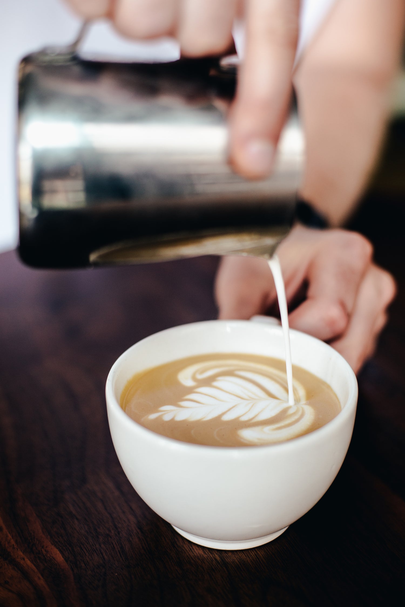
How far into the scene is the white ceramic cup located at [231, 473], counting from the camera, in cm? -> The camera is 28.7 centimeters from the white ceramic cup located at [231, 473].
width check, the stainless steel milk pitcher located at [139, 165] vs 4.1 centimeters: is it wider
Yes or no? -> Yes.
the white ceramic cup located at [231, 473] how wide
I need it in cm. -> The white ceramic cup located at [231, 473]: about 10.0 centimeters.
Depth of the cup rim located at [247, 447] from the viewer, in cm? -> Close to 28.5 centimeters.
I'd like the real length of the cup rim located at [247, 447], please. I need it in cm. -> Probably 10.7 centimeters.
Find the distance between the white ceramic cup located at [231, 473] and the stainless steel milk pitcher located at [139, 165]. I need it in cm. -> ~13.4 centimeters
